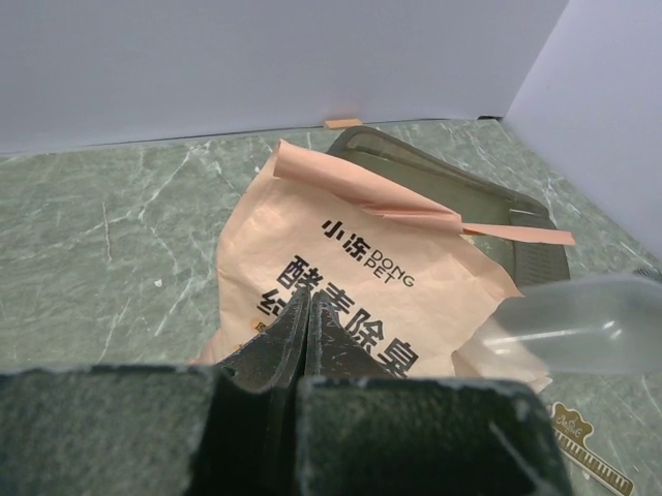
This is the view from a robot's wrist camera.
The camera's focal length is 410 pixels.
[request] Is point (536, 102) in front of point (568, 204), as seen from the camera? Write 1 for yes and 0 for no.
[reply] 0
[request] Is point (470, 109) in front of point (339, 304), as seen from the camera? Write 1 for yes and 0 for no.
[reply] 0
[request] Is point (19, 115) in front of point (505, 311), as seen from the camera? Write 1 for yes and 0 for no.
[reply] 0
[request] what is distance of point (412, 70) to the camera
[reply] 776 mm
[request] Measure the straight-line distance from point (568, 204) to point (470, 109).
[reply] 312 mm
